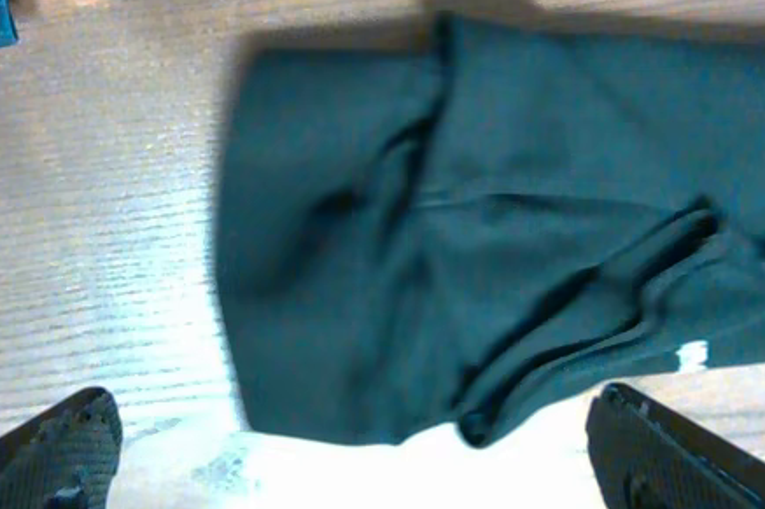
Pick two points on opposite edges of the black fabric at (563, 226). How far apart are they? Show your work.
Physical span ≈ 17.5 cm
Edge pixels: (563, 35), (563, 397)
Span in the image = 397 − 35 = 362 px
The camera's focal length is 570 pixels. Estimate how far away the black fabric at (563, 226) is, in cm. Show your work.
Distance = focal length × physical span ÷ span in the image = 570 × 17.5 ÷ 362 = 27.6 cm
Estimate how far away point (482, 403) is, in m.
0.281
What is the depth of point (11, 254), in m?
0.234
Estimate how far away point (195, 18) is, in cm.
22.3
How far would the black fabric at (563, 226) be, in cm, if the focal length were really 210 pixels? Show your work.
Distance = focal length × physical span ÷ span in the image = 210 × 17.5 ÷ 362 = 10.2 cm
